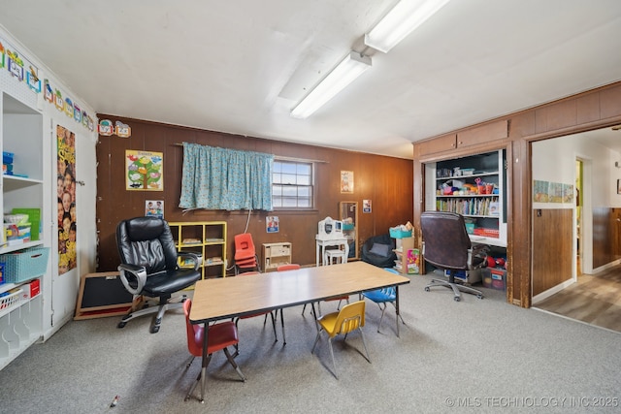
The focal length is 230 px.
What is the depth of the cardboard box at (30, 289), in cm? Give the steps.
Opposite edges: (30, 280), (30, 298)
Actual size: about 15.2 cm
Size in pixels = 298 - 280 = 18 px
Distance from the camera = focal length * actual size / size in pixels = 230 * 15.2 / 18 = 194.2 cm
